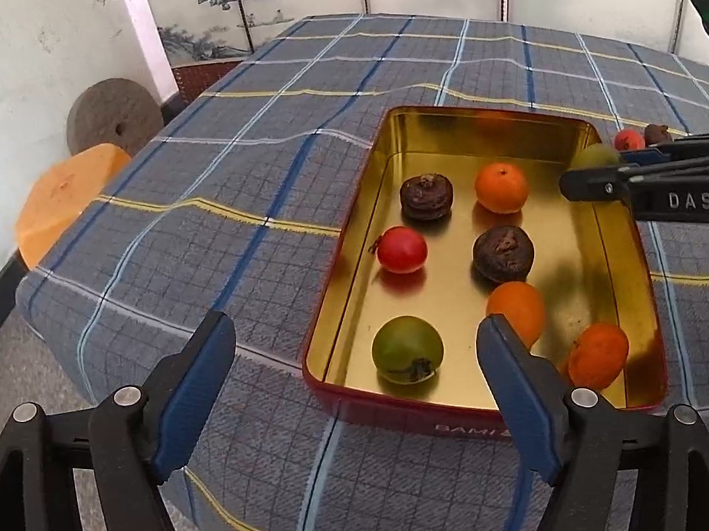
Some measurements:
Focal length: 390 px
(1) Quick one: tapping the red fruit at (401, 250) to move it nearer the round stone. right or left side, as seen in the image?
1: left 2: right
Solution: 2
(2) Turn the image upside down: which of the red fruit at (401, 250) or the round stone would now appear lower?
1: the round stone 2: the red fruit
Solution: 1
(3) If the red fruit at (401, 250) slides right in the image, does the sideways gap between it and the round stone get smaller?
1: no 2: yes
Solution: 1
